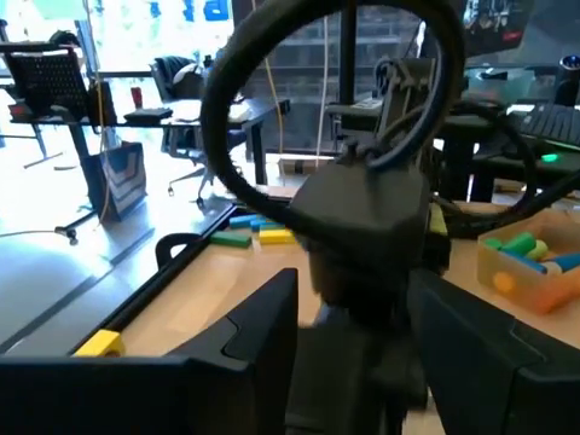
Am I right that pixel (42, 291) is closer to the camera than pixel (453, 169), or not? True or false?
false
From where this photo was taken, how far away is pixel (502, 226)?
63.0 cm
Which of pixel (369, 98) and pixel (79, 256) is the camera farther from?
pixel (79, 256)
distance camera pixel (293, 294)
9.1 cm
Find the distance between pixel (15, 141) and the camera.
393.4 cm
